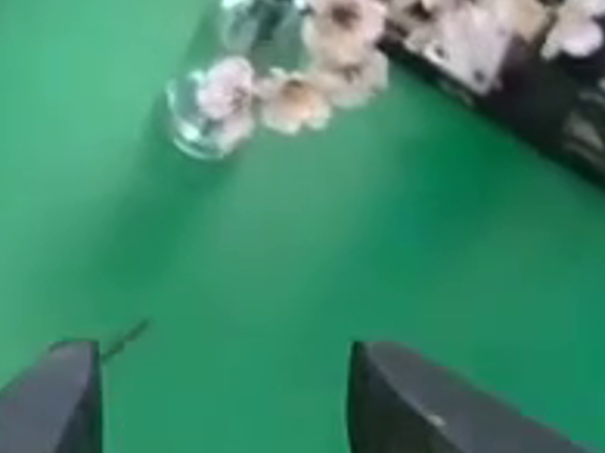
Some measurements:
(1) Camera distance of point (240, 414), in cm?
Solution: 56.1 cm.
(2) distance camera point (528, 324)
[cm]
Solution: 66.9 cm.
(3) What's the 3D distance point (550, 209) to point (97, 305), in cm?
Solution: 33.1 cm.
(4) How long would a straight line from point (336, 442) to point (327, 339) be, in cm?
Solution: 6.1 cm.
